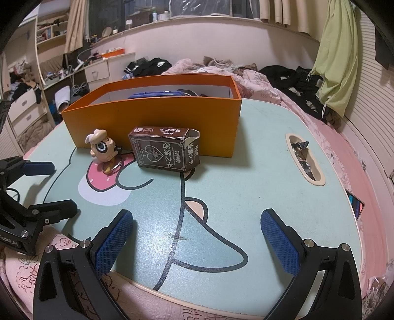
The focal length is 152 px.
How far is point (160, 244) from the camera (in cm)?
11.2
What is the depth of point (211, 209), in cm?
13.6
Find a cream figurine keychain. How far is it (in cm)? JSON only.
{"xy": [102, 148], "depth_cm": 16.5}
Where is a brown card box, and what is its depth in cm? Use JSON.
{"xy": [167, 152], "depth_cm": 15.4}
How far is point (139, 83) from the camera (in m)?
0.251
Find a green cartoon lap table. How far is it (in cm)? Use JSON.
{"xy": [246, 187], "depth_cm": 15.3}
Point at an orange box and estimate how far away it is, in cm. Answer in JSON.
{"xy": [157, 120], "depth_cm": 16.1}
